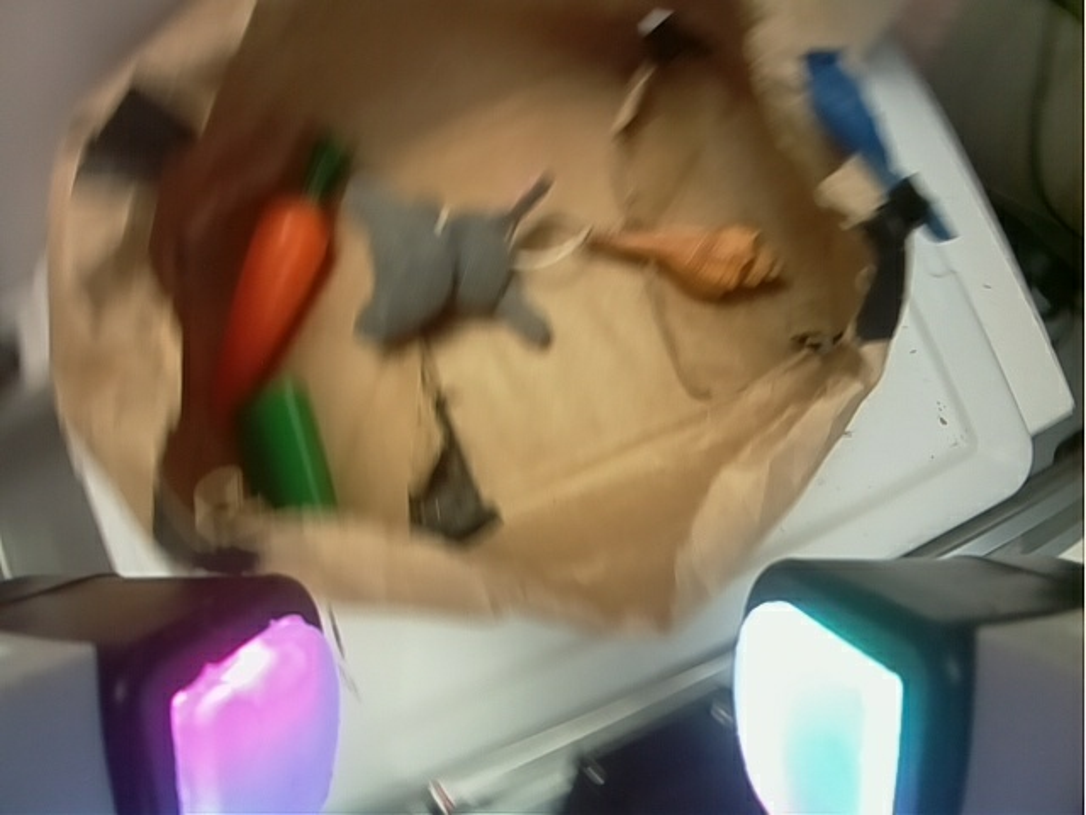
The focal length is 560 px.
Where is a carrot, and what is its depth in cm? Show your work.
Location: (289, 247)
Opposite edges: (239, 406), (322, 139)
Size in pixels = √((322 - 239)² + (406 - 139)²) = 280 px
Physical size ≈ 12.3 cm
Depth = focal length · physical size / size in pixels = 560 · 12.3 / 280 = 24.6 cm
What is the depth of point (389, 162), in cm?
25.5
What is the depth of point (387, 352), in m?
0.247
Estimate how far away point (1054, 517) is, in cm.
23.2
